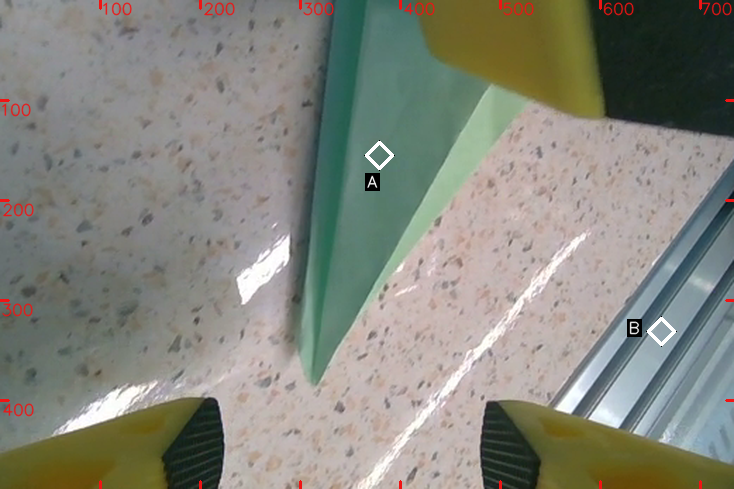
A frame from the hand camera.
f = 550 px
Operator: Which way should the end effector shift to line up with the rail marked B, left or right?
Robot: Right
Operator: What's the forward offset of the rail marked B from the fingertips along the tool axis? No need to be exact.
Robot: 12 cm
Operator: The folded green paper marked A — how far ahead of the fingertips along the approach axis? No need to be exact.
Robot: 7 cm
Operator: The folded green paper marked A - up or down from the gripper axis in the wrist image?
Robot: Up
